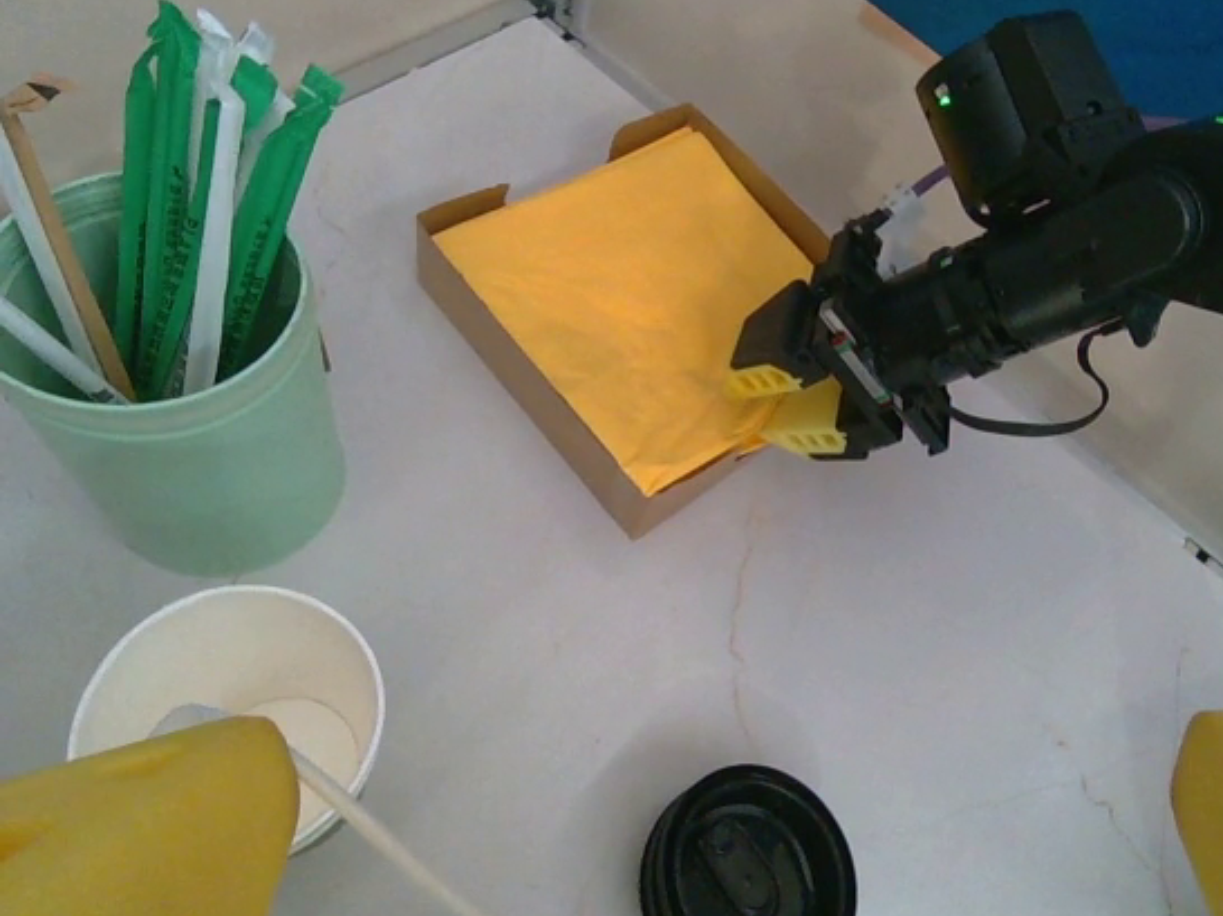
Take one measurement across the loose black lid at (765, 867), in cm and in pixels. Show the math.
True span ≈ 9.2 cm
Edge pixels: (641, 867), (852, 867)
Span in pixels = 852 - 641 = 211 px
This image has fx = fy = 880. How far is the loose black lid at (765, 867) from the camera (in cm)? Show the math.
Depth = focal length · true span / span in pixels = 880 · 9.2 / 211 = 38.4 cm
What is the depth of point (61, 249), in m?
0.31
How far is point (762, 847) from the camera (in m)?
0.39
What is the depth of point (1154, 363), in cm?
59.8
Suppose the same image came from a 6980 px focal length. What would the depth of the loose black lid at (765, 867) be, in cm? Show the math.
Depth = focal length · true span / span in pixels = 6980 · 9.2 / 211 = 304.3 cm
